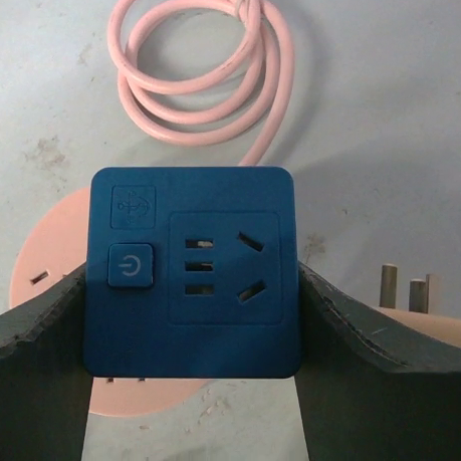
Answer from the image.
(1) What's the grasp width for the dark blue cube socket adapter at (192,310)?
Solution: about 5.8cm
